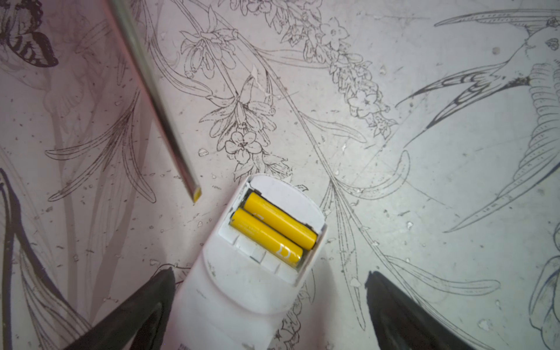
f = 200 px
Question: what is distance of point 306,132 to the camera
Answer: Point 306,132 is at a depth of 13.0 centimetres.

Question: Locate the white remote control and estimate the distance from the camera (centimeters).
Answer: 242,290, 10.2 centimetres

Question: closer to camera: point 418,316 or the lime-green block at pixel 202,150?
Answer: I can't tell, because I don't see any lime-green block.

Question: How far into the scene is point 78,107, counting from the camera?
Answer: The z-distance from the camera to point 78,107 is 13.8 centimetres.

